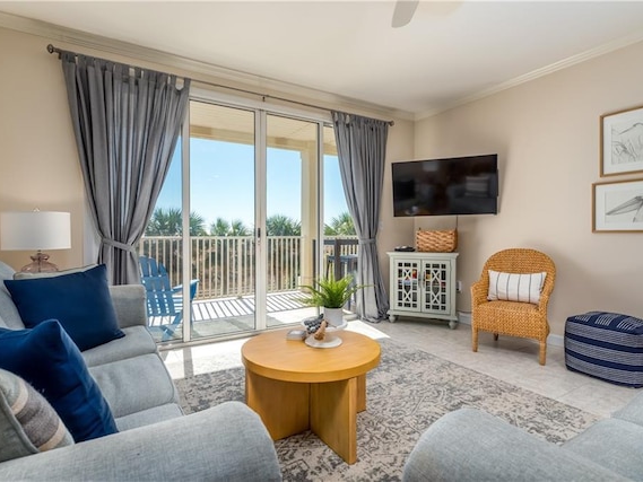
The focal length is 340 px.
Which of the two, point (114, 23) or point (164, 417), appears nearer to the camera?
point (164, 417)

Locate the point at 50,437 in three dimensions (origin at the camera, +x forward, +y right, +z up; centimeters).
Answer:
(64, -51, -37)

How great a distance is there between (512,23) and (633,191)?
162cm

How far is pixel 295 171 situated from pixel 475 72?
2.06 metres

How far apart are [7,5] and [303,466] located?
343 centimetres

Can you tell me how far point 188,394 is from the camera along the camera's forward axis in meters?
2.22

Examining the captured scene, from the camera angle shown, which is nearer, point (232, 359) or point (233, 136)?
point (232, 359)

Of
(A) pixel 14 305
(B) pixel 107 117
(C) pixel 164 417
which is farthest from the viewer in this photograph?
(B) pixel 107 117

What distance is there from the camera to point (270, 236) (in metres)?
3.71

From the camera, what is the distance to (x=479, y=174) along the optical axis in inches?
142

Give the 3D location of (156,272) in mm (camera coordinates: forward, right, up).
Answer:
(3150, -1517, -289)

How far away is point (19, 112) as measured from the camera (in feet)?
8.35

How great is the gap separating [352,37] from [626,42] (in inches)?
86.2

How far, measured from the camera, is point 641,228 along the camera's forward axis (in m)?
2.68

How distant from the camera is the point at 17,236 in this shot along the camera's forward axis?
2.12 m

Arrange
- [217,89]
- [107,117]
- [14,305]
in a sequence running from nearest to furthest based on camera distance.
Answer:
1. [14,305]
2. [107,117]
3. [217,89]

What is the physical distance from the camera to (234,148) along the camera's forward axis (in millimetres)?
3510

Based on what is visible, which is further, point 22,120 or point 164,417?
point 22,120

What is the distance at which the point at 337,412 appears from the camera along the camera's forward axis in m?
1.64

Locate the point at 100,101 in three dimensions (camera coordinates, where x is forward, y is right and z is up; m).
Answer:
(2.72, -1.76, 1.11)

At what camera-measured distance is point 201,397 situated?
2.17 metres

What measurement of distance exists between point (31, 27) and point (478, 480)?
12.2 feet

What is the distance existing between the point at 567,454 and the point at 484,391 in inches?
71.6
